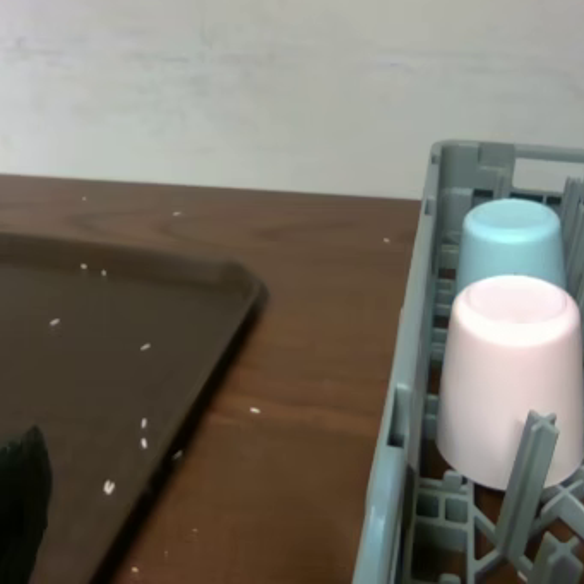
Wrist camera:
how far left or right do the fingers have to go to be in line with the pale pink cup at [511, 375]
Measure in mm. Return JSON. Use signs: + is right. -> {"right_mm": 70}
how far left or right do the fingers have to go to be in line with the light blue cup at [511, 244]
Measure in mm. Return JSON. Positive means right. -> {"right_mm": 90}
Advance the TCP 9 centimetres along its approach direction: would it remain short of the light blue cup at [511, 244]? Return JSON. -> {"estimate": true}
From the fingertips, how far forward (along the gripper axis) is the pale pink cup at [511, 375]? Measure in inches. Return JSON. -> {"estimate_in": 5.0}
